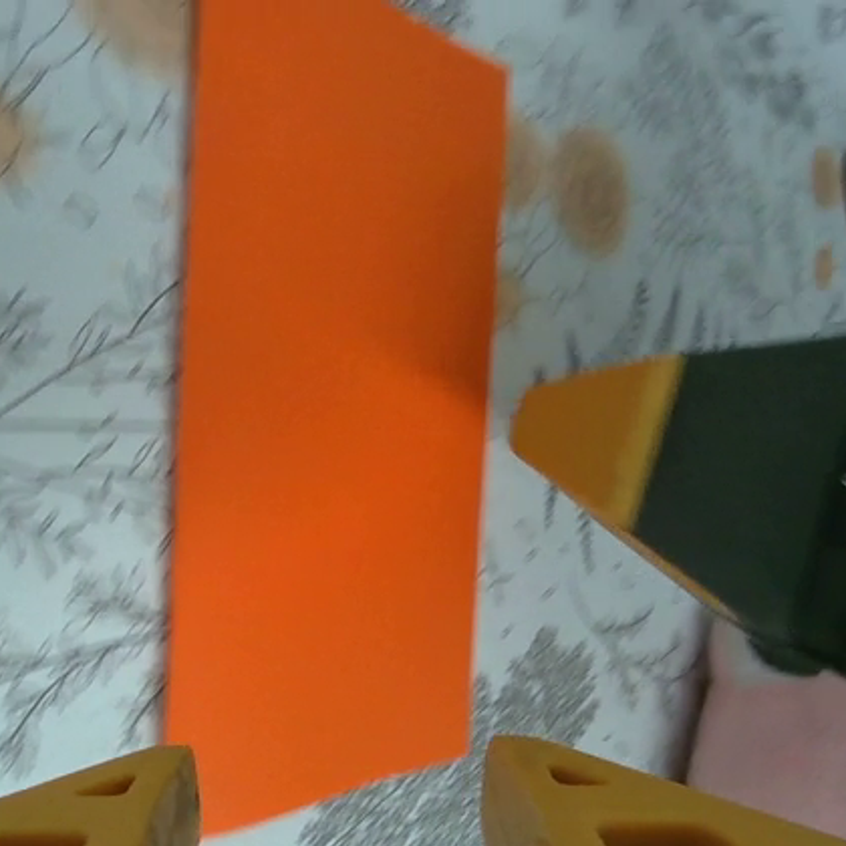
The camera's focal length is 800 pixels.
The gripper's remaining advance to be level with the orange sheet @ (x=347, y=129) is 13.6 cm.
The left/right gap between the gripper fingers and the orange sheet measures 0.2 cm to the right.
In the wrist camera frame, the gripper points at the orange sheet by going up.
